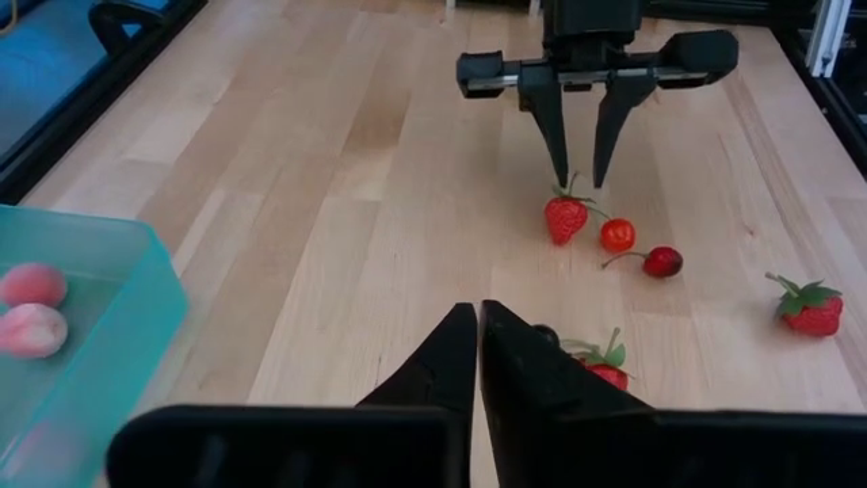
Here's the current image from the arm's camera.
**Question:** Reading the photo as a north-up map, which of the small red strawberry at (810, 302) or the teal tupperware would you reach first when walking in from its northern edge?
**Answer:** the small red strawberry

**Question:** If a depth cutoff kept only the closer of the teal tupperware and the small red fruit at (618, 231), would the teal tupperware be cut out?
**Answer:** no

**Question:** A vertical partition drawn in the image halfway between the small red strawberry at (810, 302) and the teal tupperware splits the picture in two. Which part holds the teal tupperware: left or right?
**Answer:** left

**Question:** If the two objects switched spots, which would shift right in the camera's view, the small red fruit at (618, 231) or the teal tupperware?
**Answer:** the teal tupperware

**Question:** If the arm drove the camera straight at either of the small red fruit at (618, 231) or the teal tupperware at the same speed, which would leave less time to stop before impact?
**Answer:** the teal tupperware

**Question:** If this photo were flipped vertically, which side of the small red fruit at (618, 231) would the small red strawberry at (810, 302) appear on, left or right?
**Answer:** right

